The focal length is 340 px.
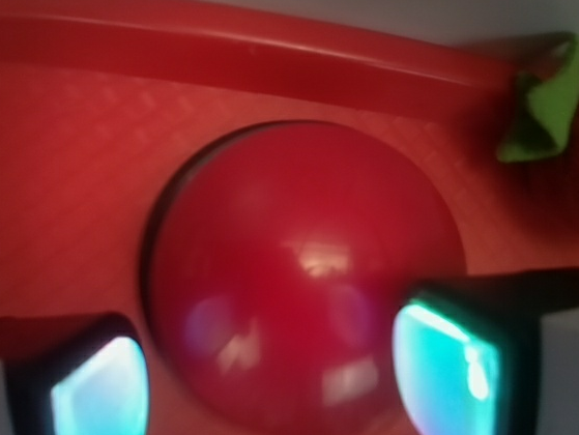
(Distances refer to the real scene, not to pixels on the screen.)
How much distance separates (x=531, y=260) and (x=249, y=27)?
12.3 centimetres

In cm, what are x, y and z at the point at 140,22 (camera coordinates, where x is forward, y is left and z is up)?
(8.6, 4.0, 5.2)

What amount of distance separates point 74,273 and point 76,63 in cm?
6.2

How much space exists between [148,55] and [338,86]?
57 mm

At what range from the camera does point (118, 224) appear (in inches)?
3.80

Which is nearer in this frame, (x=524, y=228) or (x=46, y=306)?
(x=46, y=306)

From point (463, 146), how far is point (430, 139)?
1.3 centimetres

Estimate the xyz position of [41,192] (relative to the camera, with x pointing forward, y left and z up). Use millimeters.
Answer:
(93, 72, 7)

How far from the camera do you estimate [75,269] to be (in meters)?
0.093

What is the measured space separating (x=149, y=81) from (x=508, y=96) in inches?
4.43

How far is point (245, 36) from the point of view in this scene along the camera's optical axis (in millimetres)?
91

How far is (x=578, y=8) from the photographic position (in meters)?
0.083

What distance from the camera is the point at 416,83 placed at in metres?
0.103

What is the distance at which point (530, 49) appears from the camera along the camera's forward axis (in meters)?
0.100

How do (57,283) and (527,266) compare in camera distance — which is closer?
(57,283)

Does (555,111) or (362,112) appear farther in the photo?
(362,112)

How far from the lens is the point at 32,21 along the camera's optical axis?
0.269 ft

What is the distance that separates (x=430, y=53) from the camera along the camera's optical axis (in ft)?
0.333

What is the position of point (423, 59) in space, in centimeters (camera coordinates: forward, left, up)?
(10.1, -4.0, 4.7)

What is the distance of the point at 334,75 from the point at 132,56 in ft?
0.195

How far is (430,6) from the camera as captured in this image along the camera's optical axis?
3.51 inches
